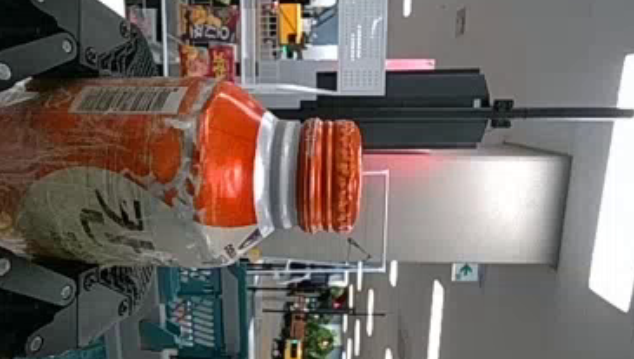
### how far away is the point at 607,156 from the camera in this shot
A: 3.3ft
B: 6.8ft
C: 14.0ft
D: 28.9ft
B

### Looking at this photo, what's the depth of the point at 438,52?
A: 7.5ft
B: 15.3ft
B

### Between the point at 525,84 and the point at 513,193, what's the distance?
A: 3.4ft
B: 2.0ft
A

### What's the as-the-crow-flies distance from the point at 607,156 to the point at 438,52?
A: 5.3ft
B: 9.8ft
C: 2.9ft
D: 1.6ft
B

### Is the point at 535,358 more than 3.8ft from where the picture was taken?
A: No
B: Yes
B

### Depth of the point at 525,84 from the viewer?
A: 31.3ft
B: 17.3ft
C: 5.3ft
D: 9.6ft
D

